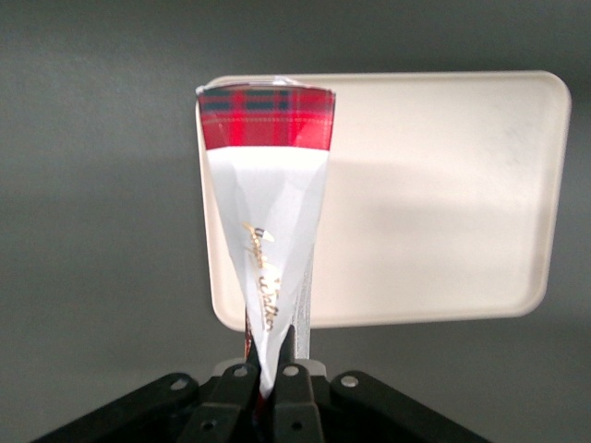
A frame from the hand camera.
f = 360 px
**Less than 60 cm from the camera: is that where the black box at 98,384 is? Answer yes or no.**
I don't see any black box in this image.

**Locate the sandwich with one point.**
This image doesn't seem to have a sandwich in it.

